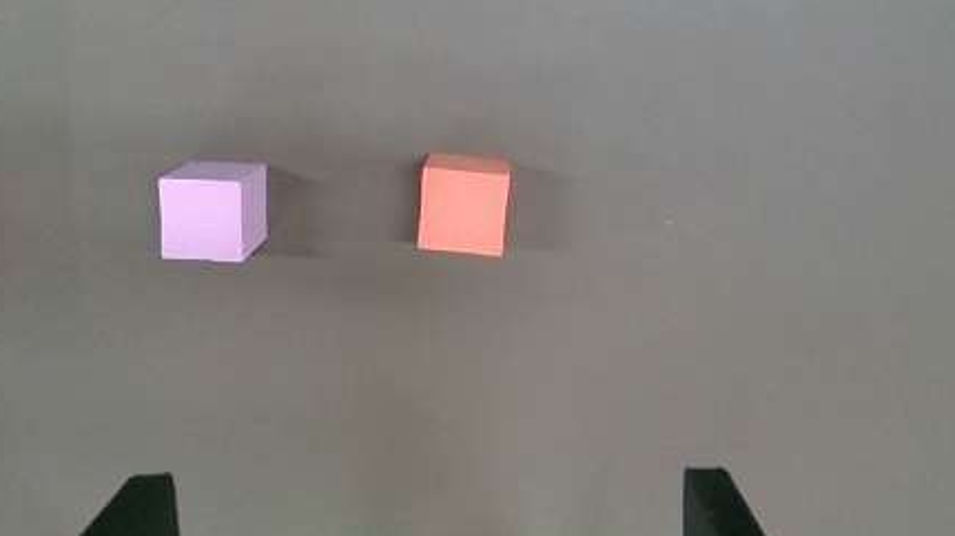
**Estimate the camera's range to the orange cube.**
It's roughly 605 millimetres from the lens.

